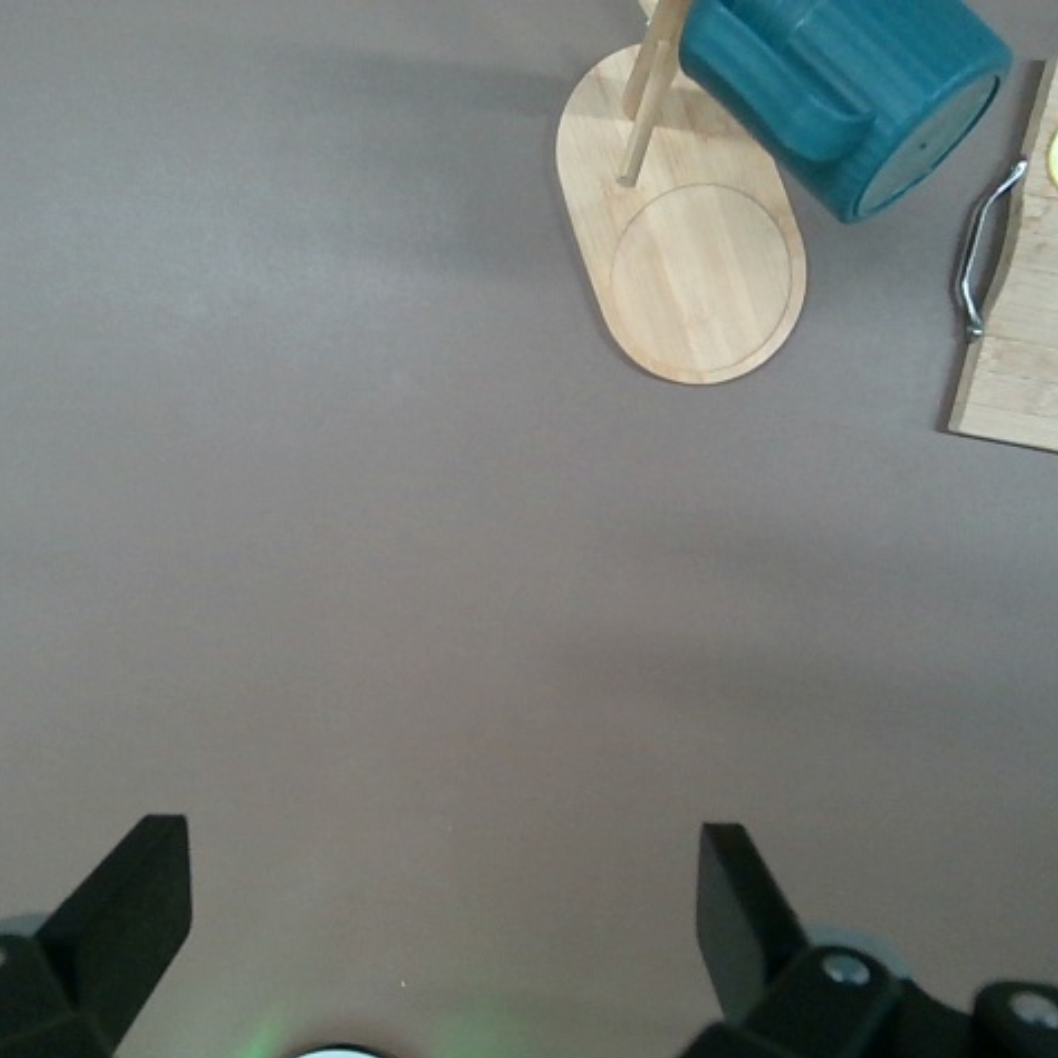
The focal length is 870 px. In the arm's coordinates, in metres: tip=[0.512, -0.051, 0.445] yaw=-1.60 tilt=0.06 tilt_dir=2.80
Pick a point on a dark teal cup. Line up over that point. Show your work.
Dark teal cup: pixel (858, 90)
Going straight down, the gripper lands at: (497, 541)
Error right in the image ~ 0.133 m
Error up in the image ~ 0.194 m
Image right, in the arm's axes = (cos(yaw), sin(yaw)) = (cos(-1.60), sin(-1.60)) = (-0.029, -1.000)
Image up, in the arm's axes = (-sin(yaw), cos(yaw)) = (1.000, -0.029)
Move = error right * image right + error up * image up = 0.133 * (-0.029, -1.000) + 0.194 * (1.000, -0.029) = (0.190, -0.139) m
New position = tip + move = (0.512, -0.051) + (0.190, -0.139) = (0.702, -0.190) m
Distance to move = sqrt(0.190**2 + (-0.139)**2) = 0.235 m
Lined up before moving (within 0.02 m)? 0.235 >= 0.02, so no
